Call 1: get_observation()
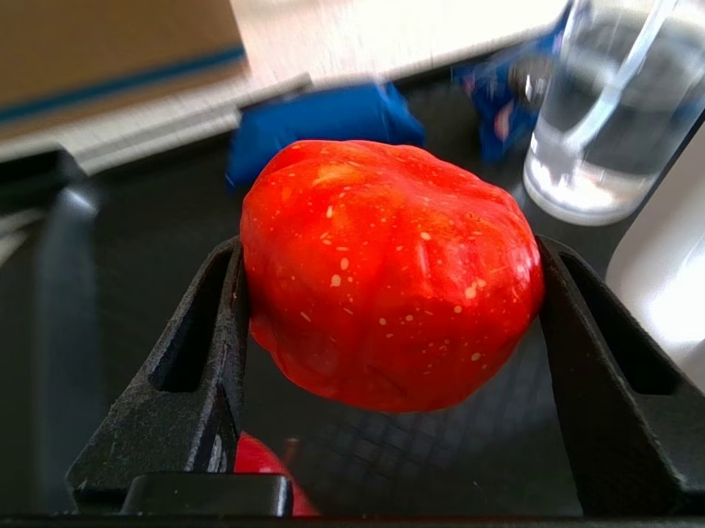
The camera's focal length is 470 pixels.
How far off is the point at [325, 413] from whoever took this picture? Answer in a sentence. It's 21.5 centimetres away.
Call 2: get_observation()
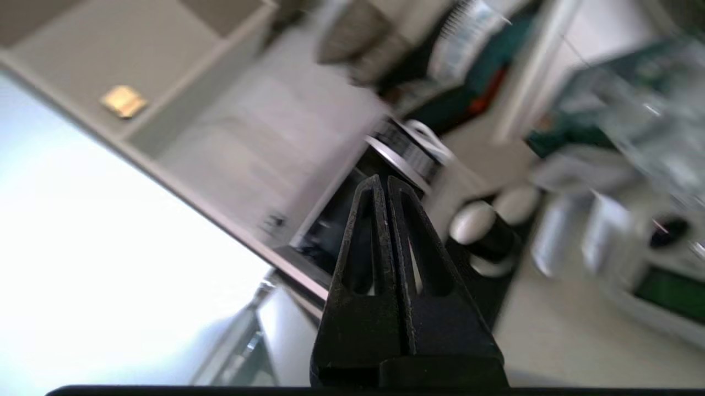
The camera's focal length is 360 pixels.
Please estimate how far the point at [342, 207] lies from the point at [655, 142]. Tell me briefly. approx 64.1 centimetres
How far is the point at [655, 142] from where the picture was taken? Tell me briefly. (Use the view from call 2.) Maybe 45.8 centimetres.
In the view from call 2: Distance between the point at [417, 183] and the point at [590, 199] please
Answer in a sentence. I'd say 59.5 centimetres.
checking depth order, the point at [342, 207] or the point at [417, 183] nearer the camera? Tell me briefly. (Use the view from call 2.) Going with the point at [342, 207].
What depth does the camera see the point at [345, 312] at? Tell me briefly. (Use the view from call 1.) Roughly 8.7 centimetres.
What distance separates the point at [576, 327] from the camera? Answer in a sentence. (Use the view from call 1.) It's 9.2 centimetres away.
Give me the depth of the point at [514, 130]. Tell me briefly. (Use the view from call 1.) Roughly 28.2 centimetres from the viewpoint.
